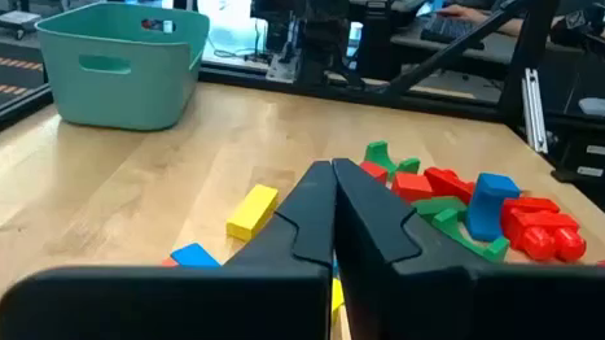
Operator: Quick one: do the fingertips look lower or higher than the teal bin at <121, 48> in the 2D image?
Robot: Lower.
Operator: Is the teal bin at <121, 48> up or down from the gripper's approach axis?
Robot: down
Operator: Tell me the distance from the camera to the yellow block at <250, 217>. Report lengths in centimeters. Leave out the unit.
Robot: 37.5
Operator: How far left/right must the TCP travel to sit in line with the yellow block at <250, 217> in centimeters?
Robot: 4.6 to the left
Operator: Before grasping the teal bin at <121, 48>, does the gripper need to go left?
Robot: Yes.
